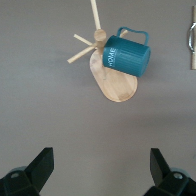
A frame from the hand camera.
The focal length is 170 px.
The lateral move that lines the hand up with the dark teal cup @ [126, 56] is 4 cm right.
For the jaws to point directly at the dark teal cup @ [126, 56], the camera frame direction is up.
